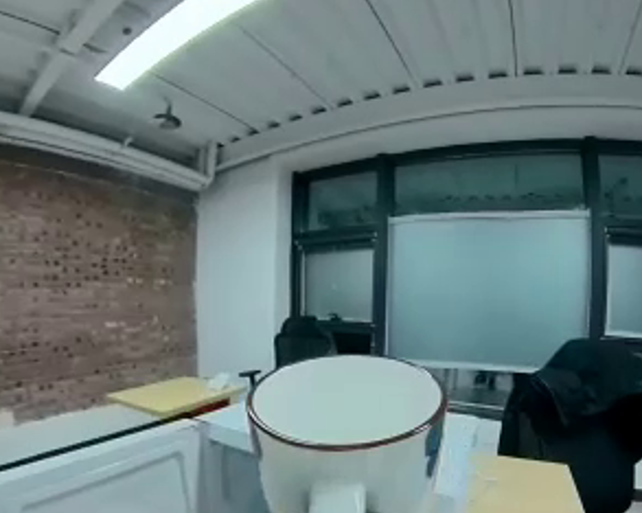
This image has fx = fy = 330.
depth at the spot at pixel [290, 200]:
137.2 in
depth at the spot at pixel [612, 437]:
32.1 in
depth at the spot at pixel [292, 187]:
139.2 in
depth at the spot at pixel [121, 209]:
120.8 in
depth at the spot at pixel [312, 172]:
139.3 in
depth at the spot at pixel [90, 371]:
100.5 in
